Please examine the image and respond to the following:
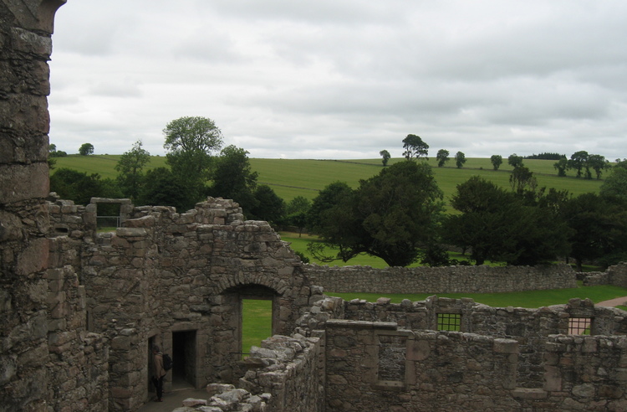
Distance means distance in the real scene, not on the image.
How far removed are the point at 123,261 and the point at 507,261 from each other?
111ft

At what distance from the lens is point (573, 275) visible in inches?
1746

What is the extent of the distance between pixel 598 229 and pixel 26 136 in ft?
184

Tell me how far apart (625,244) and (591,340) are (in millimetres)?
46174

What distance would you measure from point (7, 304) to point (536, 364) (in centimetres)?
1459

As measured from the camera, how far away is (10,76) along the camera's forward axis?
4.95 meters

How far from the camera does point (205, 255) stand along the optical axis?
15688 mm

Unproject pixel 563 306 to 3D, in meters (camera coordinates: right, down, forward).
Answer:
(7.86, 3.13, 19.25)

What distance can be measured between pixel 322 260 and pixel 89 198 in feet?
81.4

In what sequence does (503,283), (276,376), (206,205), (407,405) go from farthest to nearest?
(503,283), (206,205), (407,405), (276,376)

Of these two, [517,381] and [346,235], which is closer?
[517,381]

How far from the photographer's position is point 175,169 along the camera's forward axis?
7338 centimetres

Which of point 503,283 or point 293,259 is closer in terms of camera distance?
point 293,259

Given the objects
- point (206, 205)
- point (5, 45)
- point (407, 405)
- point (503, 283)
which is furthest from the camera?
point (503, 283)

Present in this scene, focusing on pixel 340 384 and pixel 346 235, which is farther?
pixel 346 235

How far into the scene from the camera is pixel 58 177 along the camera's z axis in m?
64.9

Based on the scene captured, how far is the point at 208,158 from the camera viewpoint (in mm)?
75000

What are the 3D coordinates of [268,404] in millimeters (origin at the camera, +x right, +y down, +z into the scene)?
(-641, 2835, 8797)

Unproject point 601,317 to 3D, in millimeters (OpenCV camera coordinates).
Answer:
(9147, 3545, 19484)

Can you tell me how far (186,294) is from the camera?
15609 mm

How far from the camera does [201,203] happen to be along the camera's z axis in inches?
661

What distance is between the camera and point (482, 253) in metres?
43.9

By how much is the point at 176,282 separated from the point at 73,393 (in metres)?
5.34
